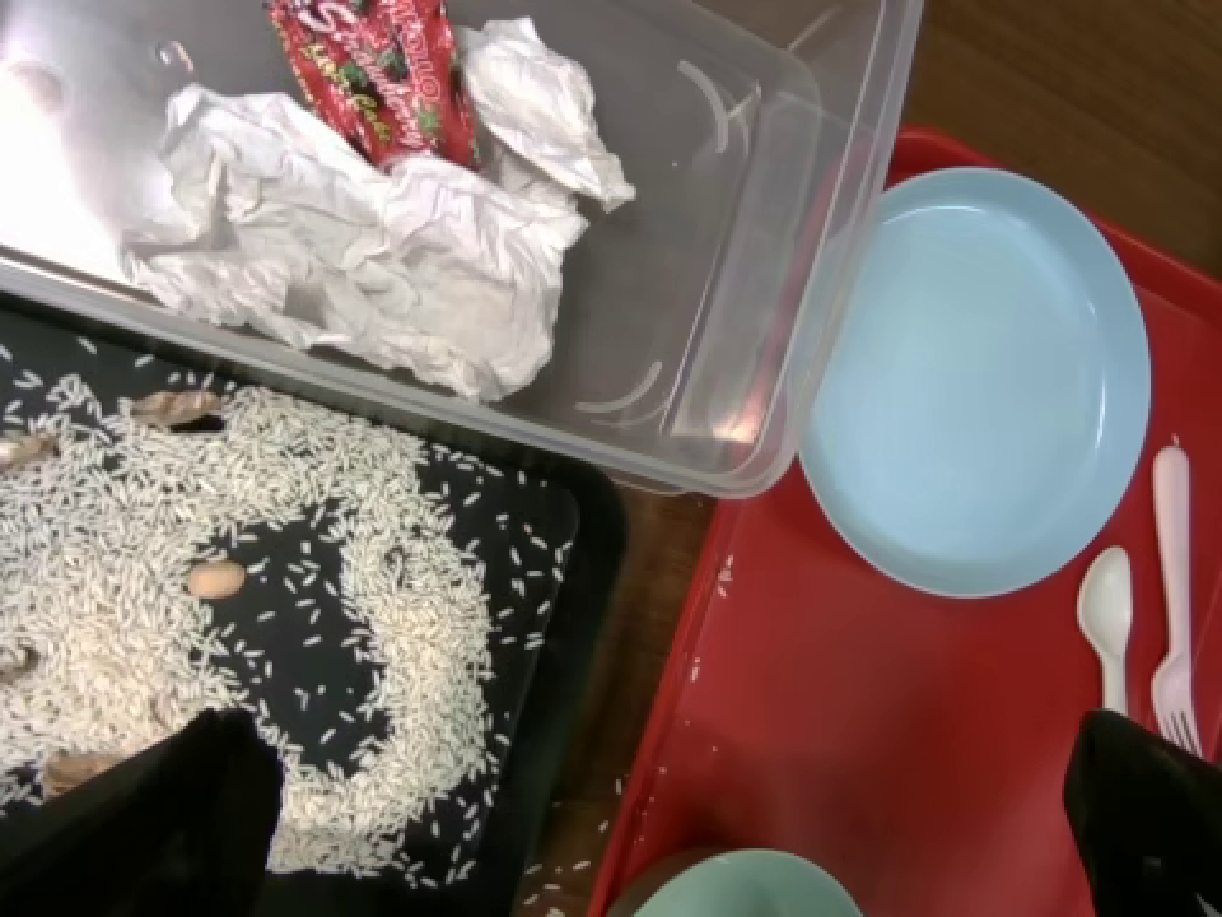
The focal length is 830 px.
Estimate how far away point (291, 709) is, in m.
0.298
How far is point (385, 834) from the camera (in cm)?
31.0
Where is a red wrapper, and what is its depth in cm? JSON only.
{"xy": [370, 47], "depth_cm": 27.0}
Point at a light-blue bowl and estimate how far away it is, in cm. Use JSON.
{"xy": [981, 408], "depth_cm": 37.7}
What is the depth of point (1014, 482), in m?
0.383
